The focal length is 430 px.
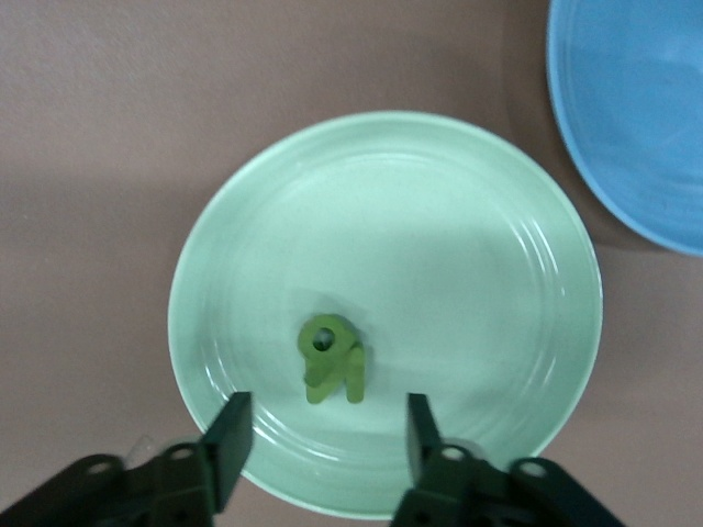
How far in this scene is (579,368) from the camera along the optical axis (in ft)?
0.680

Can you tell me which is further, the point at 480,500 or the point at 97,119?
the point at 97,119

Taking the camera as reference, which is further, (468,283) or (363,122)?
(468,283)

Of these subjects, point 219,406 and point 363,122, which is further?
point 219,406

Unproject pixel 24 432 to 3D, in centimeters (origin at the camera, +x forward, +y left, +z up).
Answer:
(22.5, 17.6, -8.7)

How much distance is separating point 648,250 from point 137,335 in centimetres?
26.6

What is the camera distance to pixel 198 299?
191mm

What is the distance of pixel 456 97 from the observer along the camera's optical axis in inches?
7.70

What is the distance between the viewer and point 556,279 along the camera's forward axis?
0.204 meters

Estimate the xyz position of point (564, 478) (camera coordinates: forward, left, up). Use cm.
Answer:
(10.3, -5.1, -5.1)

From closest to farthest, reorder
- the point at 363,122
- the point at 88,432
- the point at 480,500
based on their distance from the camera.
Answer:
the point at 480,500, the point at 363,122, the point at 88,432

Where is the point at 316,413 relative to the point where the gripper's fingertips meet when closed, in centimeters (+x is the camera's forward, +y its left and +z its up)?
(6.2, 1.0, -1.5)

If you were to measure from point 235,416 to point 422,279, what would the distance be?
0.366ft

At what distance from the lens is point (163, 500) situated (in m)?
0.088

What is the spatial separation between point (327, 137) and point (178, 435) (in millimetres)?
177

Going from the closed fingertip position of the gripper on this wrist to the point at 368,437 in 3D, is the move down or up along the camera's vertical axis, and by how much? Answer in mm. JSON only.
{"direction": "down", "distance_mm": 30}

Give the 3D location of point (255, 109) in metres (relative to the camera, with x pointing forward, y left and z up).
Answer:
(0.192, 0.045, 0.072)

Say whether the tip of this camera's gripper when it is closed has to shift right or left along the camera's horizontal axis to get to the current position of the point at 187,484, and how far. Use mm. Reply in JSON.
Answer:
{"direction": "left", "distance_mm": 27}

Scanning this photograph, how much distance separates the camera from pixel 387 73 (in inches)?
7.54

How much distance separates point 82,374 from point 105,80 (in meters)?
0.146

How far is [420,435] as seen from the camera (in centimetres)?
12.7

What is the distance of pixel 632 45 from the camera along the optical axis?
0.616 ft

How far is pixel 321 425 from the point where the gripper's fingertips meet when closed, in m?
0.067

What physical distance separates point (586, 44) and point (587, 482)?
0.239 m

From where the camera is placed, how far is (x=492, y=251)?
8.20 inches

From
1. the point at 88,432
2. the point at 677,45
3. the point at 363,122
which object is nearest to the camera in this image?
the point at 363,122
